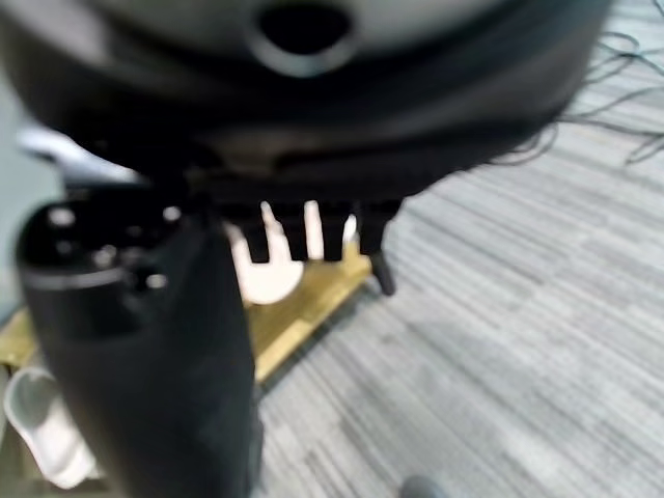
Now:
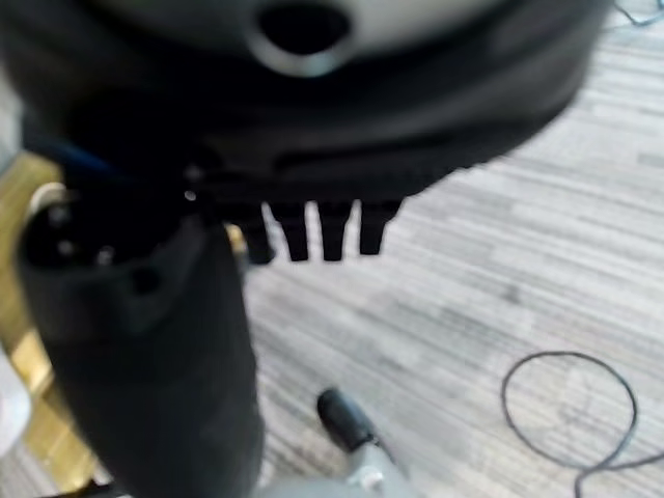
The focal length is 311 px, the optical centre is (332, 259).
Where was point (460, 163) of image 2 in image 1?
on the gripper
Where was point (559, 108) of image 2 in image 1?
on the gripper
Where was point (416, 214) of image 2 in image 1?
[579, 287]
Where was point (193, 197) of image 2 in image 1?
on the gripper
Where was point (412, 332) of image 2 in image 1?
[549, 436]
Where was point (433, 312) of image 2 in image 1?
[583, 421]
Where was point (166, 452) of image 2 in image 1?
on the gripper
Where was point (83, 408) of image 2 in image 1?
on the gripper
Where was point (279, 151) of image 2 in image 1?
on the gripper
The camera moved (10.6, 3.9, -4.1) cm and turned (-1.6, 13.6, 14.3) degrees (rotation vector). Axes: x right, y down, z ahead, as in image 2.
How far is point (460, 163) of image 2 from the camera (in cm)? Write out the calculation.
In image 1: it moves with the camera, so can't triangulate
Depth by eye ≈ 5.9 cm
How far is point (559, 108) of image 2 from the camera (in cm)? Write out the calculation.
In image 1: it moves with the camera, so can't triangulate
Depth by eye ≈ 5.6 cm
